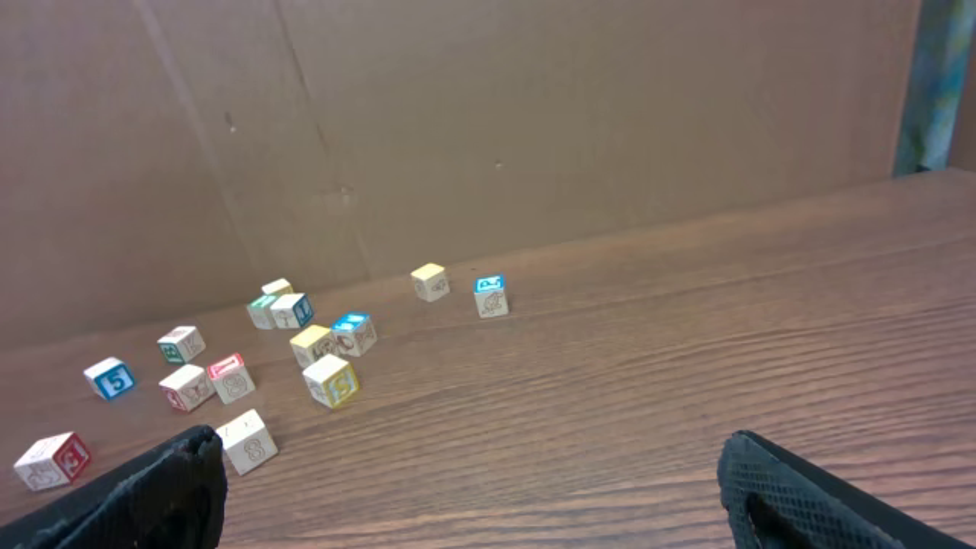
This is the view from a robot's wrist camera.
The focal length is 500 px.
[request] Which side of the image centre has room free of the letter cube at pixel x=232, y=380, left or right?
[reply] right
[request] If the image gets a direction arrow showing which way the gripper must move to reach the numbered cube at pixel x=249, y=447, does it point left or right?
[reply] left
